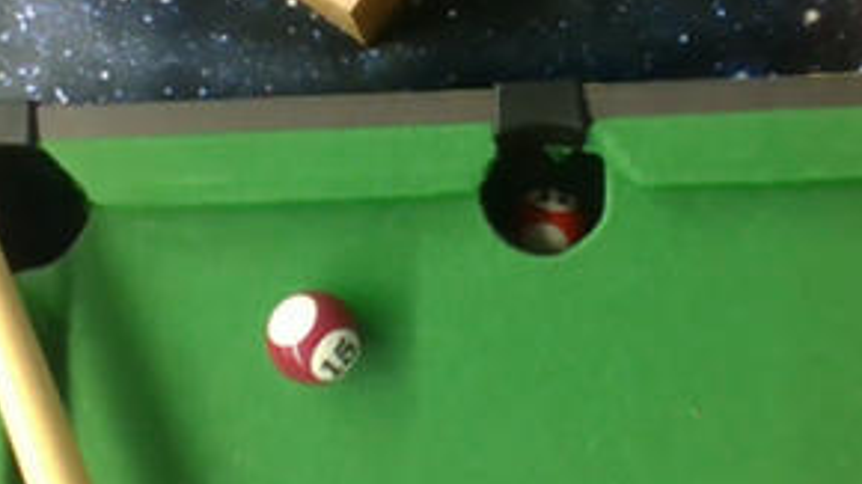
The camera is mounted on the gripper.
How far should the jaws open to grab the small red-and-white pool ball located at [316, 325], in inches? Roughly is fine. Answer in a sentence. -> To fit around the small red-and-white pool ball located at [316, 325], the fingers should spread 1 in.
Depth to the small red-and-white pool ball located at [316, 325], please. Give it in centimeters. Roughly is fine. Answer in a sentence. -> In camera coordinates, the small red-and-white pool ball located at [316, 325] has a depth of 34 cm.
